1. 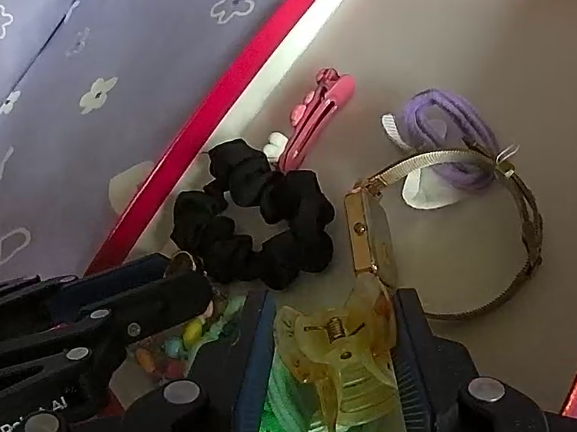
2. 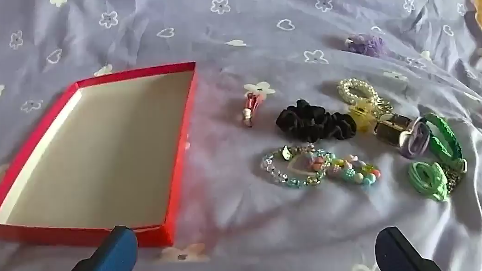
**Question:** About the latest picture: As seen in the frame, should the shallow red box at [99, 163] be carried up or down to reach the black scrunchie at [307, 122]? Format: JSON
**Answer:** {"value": "up"}

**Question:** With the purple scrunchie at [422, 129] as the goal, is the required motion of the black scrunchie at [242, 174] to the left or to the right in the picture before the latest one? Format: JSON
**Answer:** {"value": "right"}

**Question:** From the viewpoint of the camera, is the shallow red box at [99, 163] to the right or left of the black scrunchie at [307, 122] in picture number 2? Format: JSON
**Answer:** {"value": "left"}

